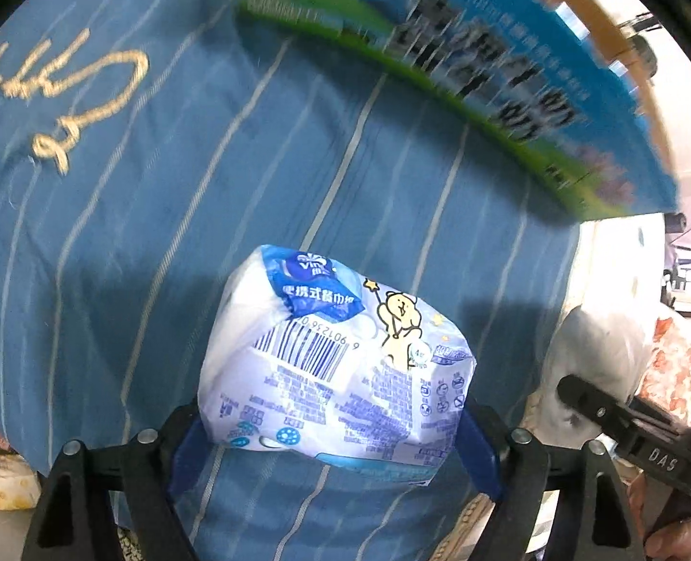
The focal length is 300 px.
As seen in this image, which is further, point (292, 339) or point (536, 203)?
point (536, 203)

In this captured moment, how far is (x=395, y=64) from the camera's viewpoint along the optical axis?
0.156m

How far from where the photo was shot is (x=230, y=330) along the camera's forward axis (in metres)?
0.077

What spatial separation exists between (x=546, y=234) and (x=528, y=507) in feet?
0.687

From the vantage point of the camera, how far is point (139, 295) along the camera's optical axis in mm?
126

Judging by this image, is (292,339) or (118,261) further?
(118,261)

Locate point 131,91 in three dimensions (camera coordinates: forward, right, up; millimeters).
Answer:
(115, -127, 117)

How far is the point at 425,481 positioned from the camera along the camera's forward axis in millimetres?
86

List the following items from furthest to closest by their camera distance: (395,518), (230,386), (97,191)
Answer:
(395,518), (97,191), (230,386)

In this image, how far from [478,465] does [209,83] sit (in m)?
0.214

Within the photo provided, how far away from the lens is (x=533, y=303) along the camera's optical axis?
19.0 cm

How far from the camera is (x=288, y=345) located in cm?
7.7

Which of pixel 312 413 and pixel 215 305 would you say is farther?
pixel 215 305

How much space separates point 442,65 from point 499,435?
202 mm

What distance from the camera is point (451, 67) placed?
14.5 cm

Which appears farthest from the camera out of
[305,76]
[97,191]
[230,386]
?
[305,76]

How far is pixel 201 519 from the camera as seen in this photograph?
0.137 meters

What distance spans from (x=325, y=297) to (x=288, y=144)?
3.83 inches

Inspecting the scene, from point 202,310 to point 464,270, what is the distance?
150mm

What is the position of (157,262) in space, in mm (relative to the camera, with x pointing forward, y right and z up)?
(128, -95, 10)

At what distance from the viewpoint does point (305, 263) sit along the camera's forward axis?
0.090 metres

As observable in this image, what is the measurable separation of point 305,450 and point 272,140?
14.1 centimetres

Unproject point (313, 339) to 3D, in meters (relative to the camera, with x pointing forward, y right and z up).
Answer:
(0.079, -0.009, -0.016)
